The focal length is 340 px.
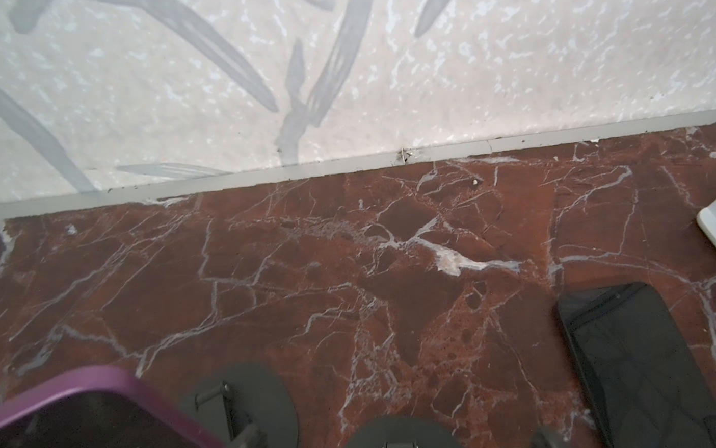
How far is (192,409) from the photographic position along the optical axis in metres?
0.229

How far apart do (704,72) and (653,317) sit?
0.259 metres

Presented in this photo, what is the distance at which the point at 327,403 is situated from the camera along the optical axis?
220mm

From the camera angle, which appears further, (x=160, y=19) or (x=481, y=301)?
(x=160, y=19)

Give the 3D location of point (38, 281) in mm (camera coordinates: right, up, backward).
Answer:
(-255, -45, -306)

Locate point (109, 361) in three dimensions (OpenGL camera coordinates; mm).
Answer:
(-173, -91, -258)

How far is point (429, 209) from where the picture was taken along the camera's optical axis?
11.48 inches

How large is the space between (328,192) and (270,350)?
0.135 meters

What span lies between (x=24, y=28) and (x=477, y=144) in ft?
1.153

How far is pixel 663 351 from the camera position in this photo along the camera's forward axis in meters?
0.197

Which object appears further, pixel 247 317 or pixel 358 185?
pixel 358 185

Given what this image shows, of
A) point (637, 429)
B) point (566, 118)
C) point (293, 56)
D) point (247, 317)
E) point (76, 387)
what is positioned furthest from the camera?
point (566, 118)

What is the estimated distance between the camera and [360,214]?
11.76 inches

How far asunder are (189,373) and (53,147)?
24.4cm

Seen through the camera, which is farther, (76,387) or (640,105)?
(640,105)

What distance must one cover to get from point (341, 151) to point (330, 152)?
1.0 centimetres

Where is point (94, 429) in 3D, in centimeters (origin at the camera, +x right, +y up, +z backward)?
(-7.6, -5.6, -10.6)

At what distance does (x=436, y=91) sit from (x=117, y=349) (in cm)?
31.7

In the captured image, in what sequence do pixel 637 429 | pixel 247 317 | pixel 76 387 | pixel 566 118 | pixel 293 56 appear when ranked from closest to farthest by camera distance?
1. pixel 76 387
2. pixel 637 429
3. pixel 247 317
4. pixel 293 56
5. pixel 566 118

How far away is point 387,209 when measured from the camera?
297 millimetres

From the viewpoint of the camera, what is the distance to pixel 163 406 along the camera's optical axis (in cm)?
11.6

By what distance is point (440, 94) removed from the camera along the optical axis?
0.317m

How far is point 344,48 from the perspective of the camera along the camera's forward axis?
0.286 m
